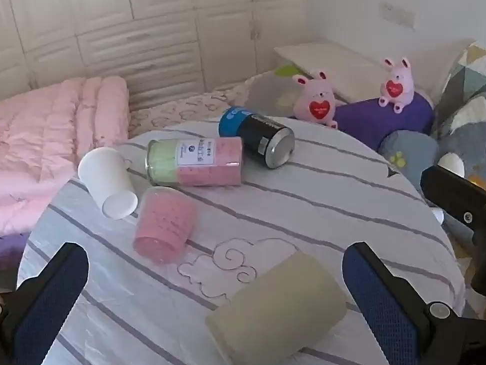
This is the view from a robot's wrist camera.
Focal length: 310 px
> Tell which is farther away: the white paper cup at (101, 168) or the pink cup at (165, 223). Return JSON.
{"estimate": "white paper cup"}
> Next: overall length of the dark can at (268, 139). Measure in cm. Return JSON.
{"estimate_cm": 12.1}
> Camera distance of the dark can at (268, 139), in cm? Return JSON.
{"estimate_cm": 41.8}
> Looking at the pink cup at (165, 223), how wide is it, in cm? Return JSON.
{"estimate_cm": 6.0}
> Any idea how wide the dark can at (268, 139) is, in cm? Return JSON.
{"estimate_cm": 5.7}
